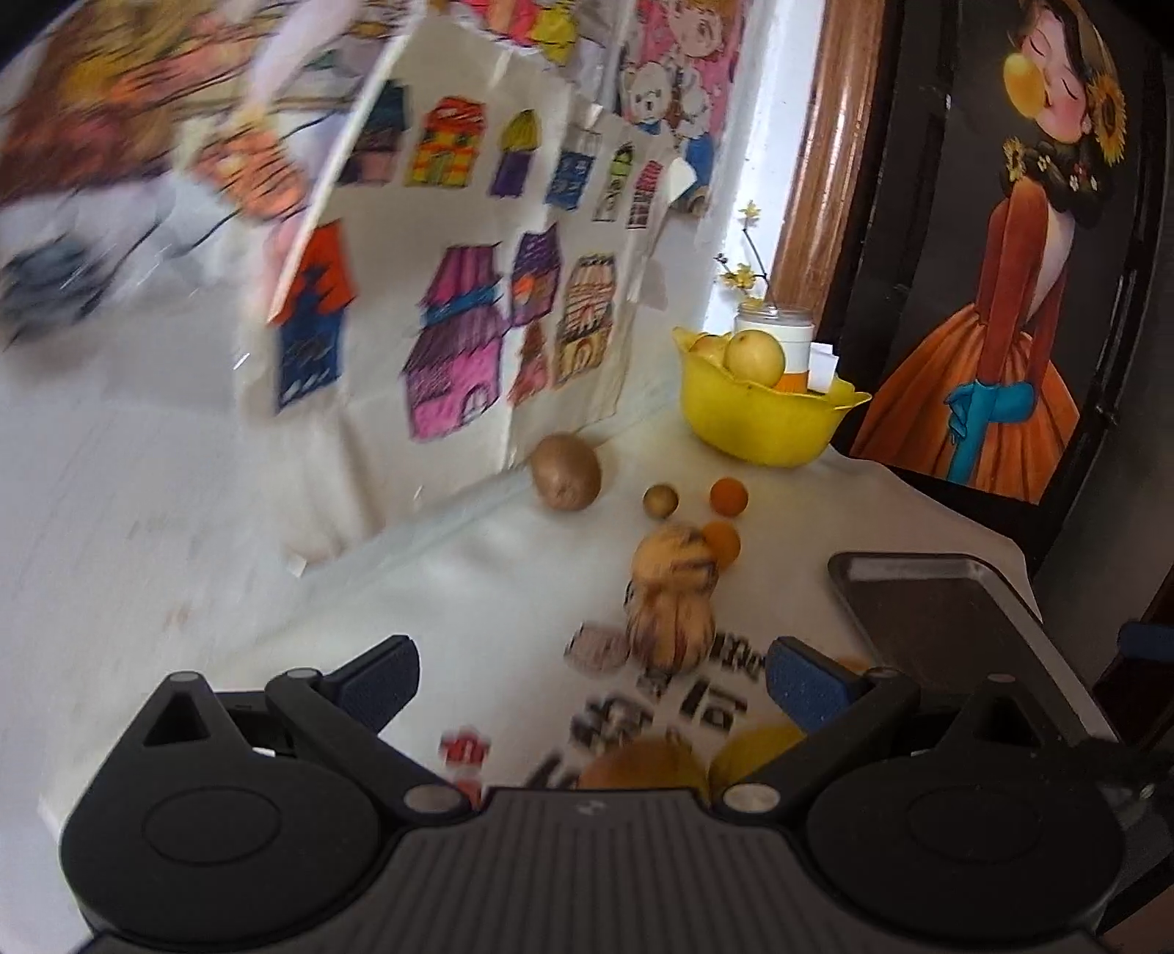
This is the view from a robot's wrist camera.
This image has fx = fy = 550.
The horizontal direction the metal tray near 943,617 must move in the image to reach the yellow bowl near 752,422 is left.
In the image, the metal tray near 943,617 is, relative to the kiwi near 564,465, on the right.
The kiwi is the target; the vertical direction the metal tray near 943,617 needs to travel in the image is up.
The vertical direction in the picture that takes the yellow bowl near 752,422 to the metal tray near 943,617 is down.
